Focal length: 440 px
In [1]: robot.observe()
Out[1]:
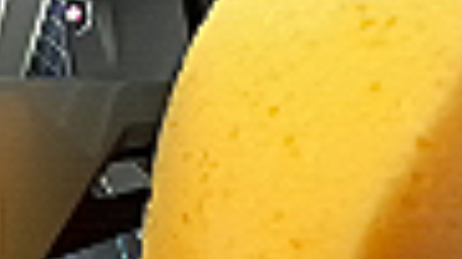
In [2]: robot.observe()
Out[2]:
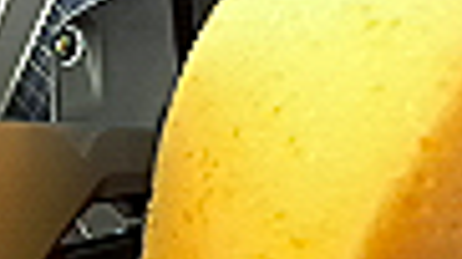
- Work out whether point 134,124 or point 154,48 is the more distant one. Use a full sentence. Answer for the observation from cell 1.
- Measured from the camera, the farther of point 134,124 and point 154,48 is point 154,48.
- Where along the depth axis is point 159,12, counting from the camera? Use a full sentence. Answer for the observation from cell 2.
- Point 159,12 has a depth from the camera of 0.573 m.
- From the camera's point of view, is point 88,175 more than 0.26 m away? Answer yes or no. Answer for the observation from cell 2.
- No.
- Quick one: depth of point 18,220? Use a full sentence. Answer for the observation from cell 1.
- From where the picture was taken, point 18,220 is about 0.156 m away.
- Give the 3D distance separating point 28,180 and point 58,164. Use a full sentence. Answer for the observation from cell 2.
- The direct distance between point 28,180 and point 58,164 works out to 0.015 m.
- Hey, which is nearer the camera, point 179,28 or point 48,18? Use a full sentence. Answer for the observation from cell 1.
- In the depth comparison of point 179,28 and point 48,18, the closer one is point 179,28.
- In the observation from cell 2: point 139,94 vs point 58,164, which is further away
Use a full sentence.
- Given point 139,94 and point 58,164, the farther one from the lens is point 139,94.
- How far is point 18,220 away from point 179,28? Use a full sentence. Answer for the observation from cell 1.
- The distance separating point 18,220 and point 179,28 is roughly 0.435 m.
